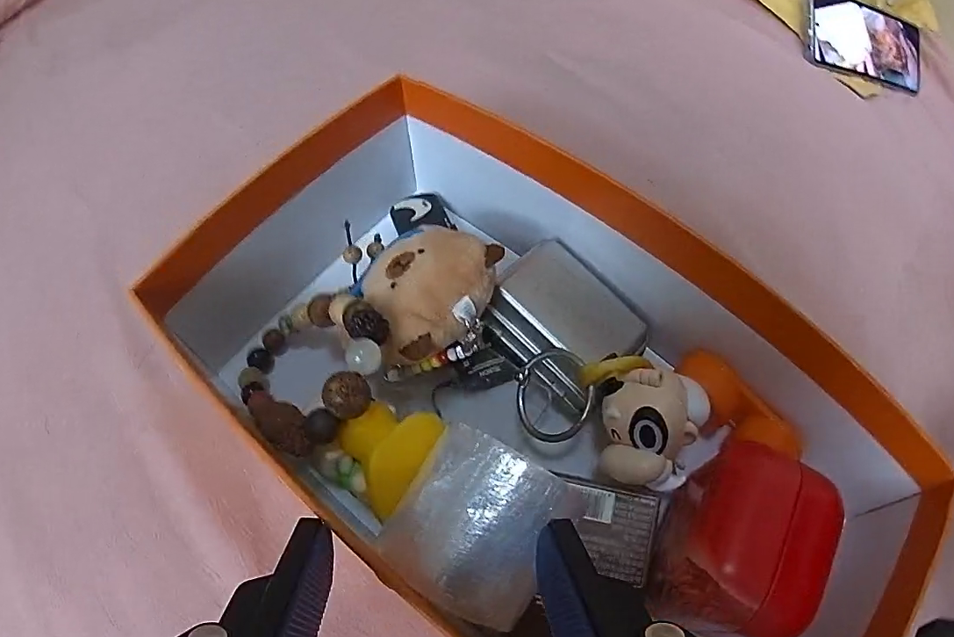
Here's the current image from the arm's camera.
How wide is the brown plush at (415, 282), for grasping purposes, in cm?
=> I'd estimate 4.0 centimeters.
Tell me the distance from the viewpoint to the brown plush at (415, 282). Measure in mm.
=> 171 millimeters.
